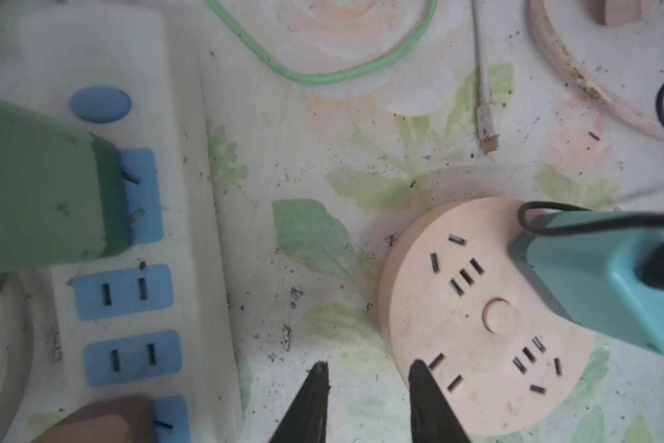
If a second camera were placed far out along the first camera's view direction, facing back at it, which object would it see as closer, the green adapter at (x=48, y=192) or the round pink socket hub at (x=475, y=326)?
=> The round pink socket hub
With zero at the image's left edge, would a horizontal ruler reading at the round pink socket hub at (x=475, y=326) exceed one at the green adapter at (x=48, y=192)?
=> Yes
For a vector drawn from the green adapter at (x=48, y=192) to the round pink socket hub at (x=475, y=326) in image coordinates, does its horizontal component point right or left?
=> Right
